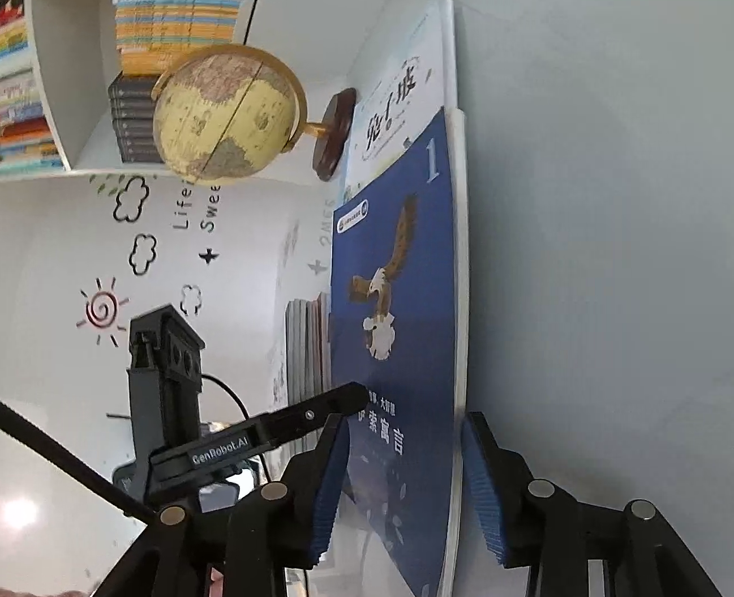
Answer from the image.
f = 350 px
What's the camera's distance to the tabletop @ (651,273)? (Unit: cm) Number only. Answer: 7
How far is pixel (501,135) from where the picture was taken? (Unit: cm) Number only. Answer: 13
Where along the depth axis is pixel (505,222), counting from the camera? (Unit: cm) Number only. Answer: 12
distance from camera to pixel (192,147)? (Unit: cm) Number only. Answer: 33
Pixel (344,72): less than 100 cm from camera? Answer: Yes.
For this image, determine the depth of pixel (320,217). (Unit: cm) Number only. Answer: 47
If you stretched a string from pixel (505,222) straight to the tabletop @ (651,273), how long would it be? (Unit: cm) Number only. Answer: 6
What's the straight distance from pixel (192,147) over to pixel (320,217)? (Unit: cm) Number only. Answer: 20
